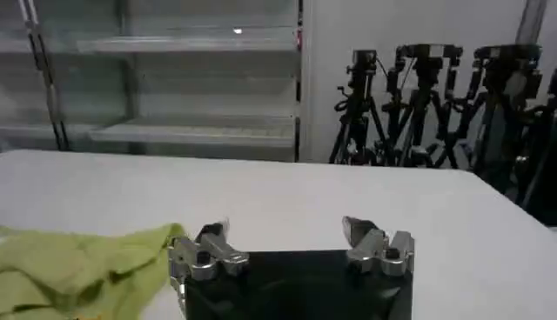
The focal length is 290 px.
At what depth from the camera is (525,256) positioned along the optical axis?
365mm

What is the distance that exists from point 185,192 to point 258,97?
1004 mm

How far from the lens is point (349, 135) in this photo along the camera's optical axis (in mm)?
1179

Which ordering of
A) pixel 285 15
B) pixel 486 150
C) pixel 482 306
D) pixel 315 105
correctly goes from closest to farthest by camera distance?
pixel 482 306, pixel 486 150, pixel 285 15, pixel 315 105

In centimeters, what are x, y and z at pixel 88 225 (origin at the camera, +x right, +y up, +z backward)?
(-29.3, -9.1, -43.1)

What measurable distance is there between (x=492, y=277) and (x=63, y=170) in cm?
81.5

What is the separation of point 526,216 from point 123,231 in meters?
0.626

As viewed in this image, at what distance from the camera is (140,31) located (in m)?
1.453

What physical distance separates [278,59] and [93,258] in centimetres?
123.7

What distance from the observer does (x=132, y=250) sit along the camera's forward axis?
367mm

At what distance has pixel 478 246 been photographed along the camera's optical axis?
1.260 ft

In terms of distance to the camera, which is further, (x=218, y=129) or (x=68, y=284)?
(x=218, y=129)

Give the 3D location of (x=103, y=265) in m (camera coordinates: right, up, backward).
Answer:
(-0.210, -0.117, -0.335)

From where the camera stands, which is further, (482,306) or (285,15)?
(285,15)

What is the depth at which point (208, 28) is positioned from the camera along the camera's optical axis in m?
1.425

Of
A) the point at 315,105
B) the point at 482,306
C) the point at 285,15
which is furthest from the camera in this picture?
the point at 315,105

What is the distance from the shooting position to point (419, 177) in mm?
607

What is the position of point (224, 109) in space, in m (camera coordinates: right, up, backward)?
(-0.298, 0.295, -1.506)

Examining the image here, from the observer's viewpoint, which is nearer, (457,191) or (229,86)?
(457,191)

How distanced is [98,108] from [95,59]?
245mm

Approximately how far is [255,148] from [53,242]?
1152 mm

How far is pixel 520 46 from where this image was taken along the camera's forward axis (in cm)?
103.5

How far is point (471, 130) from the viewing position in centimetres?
133.1
